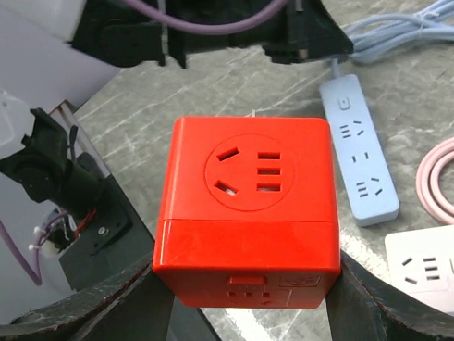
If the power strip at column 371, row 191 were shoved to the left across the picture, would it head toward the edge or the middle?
The middle
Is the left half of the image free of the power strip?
Yes
